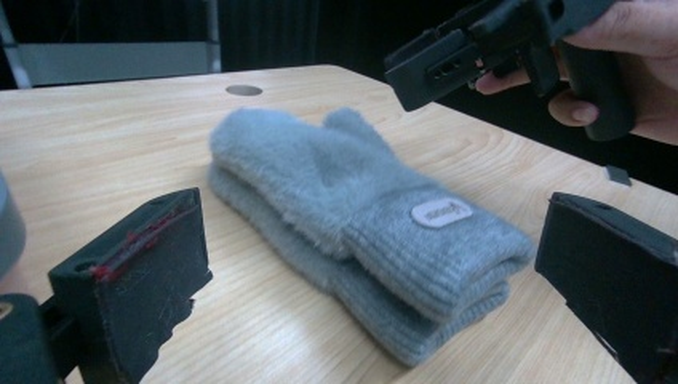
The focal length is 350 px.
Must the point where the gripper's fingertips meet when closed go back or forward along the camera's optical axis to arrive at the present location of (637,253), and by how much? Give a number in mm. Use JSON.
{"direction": "back", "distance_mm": 47}

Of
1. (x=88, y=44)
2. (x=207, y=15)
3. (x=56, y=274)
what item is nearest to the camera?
(x=56, y=274)

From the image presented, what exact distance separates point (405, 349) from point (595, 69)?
18.8 cm

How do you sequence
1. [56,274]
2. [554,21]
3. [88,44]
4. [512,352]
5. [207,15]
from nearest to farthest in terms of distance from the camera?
1. [56,274]
2. [554,21]
3. [512,352]
4. [88,44]
5. [207,15]

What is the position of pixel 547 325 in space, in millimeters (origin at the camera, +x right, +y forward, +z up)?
(121, 200, -77)

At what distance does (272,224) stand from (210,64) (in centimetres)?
151.7

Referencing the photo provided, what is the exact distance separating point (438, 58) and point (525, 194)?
222 mm

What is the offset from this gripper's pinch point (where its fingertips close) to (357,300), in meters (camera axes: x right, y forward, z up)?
(0.000, 0.061, -0.047)

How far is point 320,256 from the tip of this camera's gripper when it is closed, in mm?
88

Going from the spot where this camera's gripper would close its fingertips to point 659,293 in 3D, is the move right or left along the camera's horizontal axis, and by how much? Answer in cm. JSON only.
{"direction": "right", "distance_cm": 4.9}

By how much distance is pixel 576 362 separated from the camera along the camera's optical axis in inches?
7.12

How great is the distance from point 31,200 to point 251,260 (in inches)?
6.28

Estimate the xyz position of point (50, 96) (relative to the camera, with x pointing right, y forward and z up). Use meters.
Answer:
(-0.323, 0.385, 0.107)

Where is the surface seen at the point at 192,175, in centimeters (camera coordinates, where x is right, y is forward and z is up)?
(-12.1, 28.6, 1.4)

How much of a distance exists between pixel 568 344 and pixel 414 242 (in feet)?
0.38

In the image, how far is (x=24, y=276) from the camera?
18.2cm

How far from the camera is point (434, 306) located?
146mm

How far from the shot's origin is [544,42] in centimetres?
15.0

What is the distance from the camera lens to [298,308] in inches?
7.40

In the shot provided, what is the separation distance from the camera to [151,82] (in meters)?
0.47

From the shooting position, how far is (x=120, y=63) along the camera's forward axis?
4.388 feet

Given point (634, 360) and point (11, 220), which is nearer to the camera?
point (634, 360)

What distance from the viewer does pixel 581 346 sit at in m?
0.19

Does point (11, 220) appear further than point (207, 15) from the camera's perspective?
No

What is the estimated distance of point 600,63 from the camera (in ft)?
0.64

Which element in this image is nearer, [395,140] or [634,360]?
[634,360]

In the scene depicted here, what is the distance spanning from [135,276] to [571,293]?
95 millimetres
